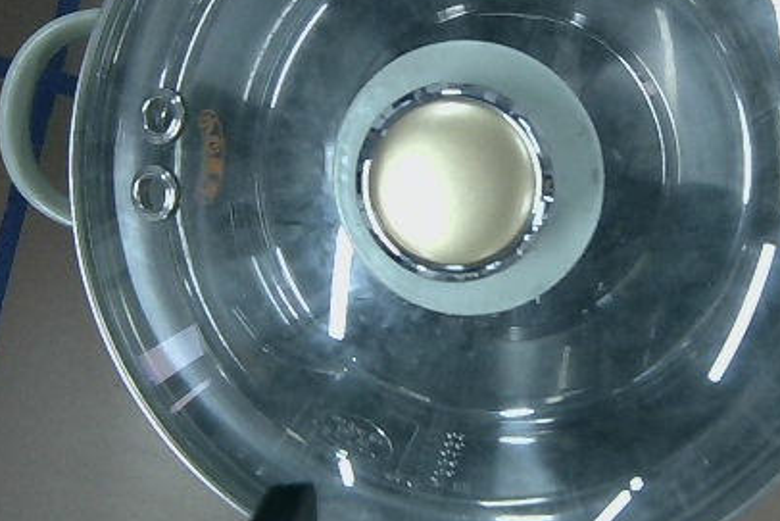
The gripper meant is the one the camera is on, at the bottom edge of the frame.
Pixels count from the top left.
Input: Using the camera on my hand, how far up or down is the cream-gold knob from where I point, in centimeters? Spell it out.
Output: Up five centimetres
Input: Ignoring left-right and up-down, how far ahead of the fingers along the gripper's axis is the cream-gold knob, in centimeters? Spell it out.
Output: Four centimetres
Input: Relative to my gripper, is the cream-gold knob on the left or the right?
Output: Left
